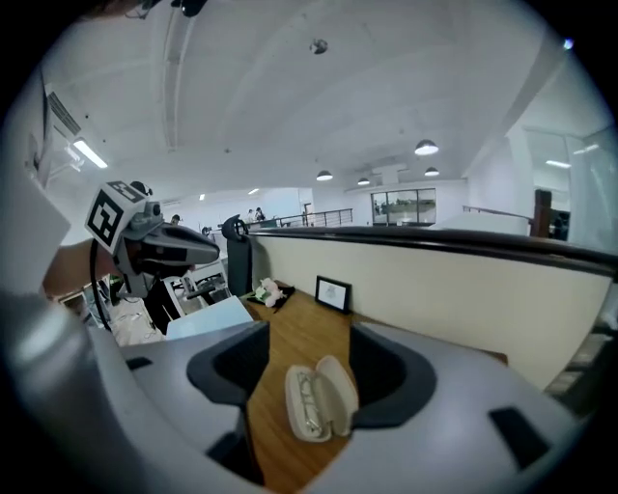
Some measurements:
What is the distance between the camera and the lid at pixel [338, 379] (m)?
Around 0.24m.
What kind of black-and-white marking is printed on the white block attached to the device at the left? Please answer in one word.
Fiducial
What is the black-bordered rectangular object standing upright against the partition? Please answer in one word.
Frame
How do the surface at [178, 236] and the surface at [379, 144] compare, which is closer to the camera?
The surface at [178, 236].
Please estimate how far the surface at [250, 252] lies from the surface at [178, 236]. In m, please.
Just about 0.63m.
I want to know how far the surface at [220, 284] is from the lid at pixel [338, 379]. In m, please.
That's roughly 1.78m.
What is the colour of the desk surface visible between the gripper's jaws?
The desk surface is brown.
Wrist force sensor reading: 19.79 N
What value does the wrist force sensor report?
It reports 19.79 N.
